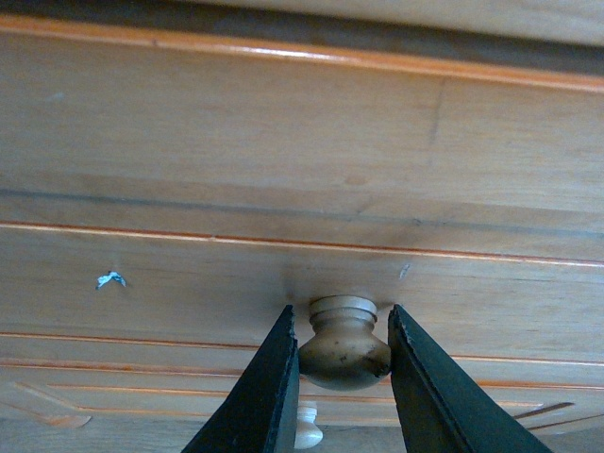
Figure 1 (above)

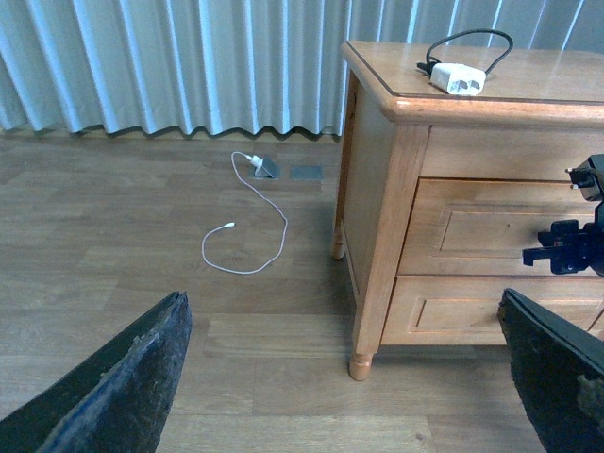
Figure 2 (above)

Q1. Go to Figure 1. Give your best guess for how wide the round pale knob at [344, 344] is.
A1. 0.018 m

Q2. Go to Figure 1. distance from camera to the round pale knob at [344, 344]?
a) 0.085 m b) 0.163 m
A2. a)

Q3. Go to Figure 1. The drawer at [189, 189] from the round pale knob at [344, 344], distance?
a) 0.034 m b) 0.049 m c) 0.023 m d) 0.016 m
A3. b)

